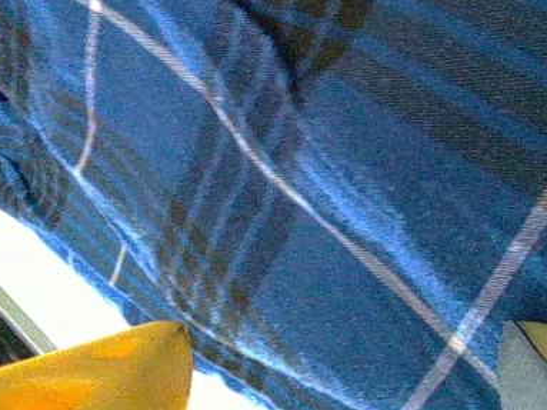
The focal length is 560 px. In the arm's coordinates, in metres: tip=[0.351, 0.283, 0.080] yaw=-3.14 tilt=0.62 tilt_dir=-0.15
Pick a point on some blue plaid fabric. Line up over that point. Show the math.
Blue plaid fabric: at (359, 165)
Spot straight below the gripper: (431, 266)
Error right in the picture ≈ -0.019 m
Error up in the picture ≈ 0.018 m
Picture right, in the arm's axes = (cos(yaw), sin(yaw)) = (cos(-3.14), sin(-3.14)) = (-1.000, -0.002)
Picture up, in the arm's axes = (-sin(yaw), cos(yaw)) = (0.002, -1.000)
Move = error right · picture right + error up · picture up = -0.019 · (-1.000, -0.002) + 0.018 · (0.002, -1.000) = (0.019, -0.018) m
New position = tip + move = (0.351, 0.283) + (0.019, -0.018) = (0.370, 0.265) m
Distance to move = √(0.019² + (-0.018)²) = 0.026 m
Lined up before moving (within 0.02 m)? 0.026 ≥ 0.02, so no
